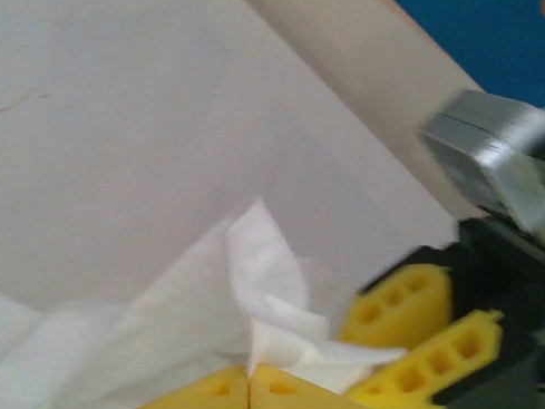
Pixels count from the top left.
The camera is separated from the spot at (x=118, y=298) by 31 cm.
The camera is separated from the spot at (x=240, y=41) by 61 cm.
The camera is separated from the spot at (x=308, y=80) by 65 cm.
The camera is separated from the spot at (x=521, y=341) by 14 cm.
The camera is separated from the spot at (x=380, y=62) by 69 cm.
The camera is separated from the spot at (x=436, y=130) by 16 cm.
